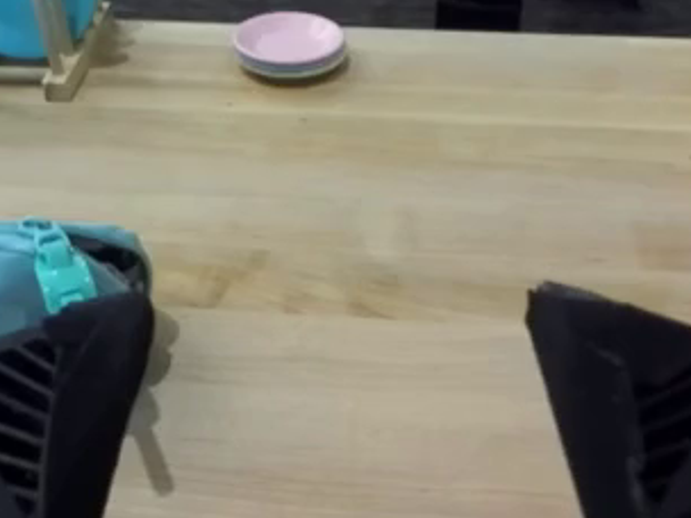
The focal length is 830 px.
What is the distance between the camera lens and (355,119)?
1.763 ft

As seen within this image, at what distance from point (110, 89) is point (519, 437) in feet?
1.21

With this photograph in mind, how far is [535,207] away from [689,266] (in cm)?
8.6

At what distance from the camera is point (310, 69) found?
0.56 meters

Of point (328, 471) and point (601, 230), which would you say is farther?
point (601, 230)

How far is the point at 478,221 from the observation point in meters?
0.46

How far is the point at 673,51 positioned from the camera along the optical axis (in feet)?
2.00

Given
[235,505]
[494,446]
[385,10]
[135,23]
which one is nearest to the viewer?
[235,505]

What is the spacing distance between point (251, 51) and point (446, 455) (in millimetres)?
341

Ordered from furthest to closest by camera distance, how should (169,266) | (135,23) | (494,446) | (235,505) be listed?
(135,23), (169,266), (494,446), (235,505)

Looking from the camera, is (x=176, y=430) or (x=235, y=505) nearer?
(x=235, y=505)

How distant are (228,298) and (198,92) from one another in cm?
20.6

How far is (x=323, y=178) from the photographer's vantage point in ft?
1.60

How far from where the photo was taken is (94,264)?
1.032ft

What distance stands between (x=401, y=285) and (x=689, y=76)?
30.2cm

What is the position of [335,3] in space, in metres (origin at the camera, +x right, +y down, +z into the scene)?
(-0.035, -0.842, 2.721)

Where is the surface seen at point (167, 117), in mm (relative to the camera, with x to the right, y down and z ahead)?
(-116, -93, 539)

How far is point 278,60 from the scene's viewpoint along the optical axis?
55.2 cm

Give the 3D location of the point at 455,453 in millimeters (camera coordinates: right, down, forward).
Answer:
(45, 79, 342)

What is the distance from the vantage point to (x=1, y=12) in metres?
0.56

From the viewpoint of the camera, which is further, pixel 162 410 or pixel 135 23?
pixel 135 23

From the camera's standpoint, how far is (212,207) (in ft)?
1.53

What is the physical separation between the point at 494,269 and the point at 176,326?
0.533ft
